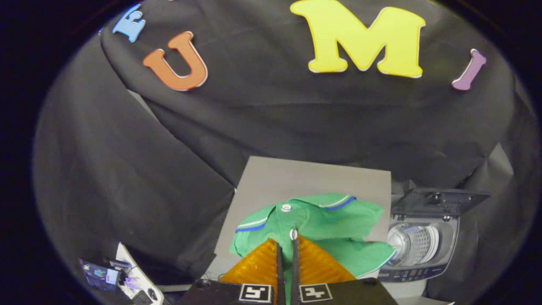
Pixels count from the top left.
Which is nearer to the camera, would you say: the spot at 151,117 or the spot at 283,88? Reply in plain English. It's the spot at 283,88.
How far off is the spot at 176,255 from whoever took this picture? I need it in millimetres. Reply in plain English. Somewhere near 782 millimetres.
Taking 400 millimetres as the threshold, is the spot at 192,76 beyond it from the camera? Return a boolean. true
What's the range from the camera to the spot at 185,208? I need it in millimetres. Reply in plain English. Around 906 millimetres.
